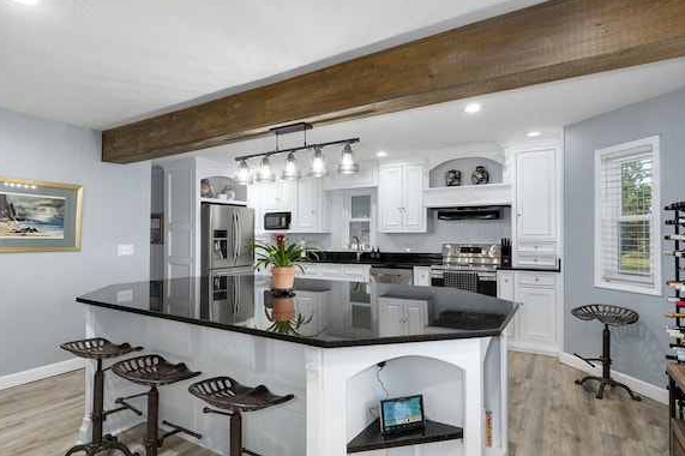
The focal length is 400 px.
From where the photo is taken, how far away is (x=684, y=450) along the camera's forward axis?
1.64m

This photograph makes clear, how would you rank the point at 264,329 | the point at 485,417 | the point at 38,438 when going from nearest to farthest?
the point at 264,329
the point at 485,417
the point at 38,438

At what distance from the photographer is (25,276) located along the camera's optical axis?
358 centimetres

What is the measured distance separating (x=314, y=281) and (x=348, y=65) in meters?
1.77

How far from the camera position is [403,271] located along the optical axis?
17.0ft

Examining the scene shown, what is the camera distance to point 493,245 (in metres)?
5.12

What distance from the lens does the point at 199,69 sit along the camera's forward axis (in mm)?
2580

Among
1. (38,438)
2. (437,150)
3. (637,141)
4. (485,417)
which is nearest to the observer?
(485,417)

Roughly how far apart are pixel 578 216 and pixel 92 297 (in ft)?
13.7

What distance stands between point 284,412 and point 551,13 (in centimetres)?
234

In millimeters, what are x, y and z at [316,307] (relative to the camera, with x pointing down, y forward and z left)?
(441, 2235, 147)

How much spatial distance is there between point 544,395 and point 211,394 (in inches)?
109

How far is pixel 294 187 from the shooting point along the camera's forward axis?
6.47 meters

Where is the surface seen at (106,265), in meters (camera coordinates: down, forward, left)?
(0.40, 4.17, 2.48)

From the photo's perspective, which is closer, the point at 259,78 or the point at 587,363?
the point at 259,78

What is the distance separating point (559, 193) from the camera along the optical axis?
4393 mm

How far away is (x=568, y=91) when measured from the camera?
3101 mm

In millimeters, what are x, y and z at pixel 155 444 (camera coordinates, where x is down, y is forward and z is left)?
(1101, 2040, 953)

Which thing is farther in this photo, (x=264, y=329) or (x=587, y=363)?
(x=587, y=363)

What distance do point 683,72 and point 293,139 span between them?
3.28 m

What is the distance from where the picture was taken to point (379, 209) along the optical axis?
18.6 feet

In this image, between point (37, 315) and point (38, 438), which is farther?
point (37, 315)

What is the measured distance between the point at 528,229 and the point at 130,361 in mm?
4075
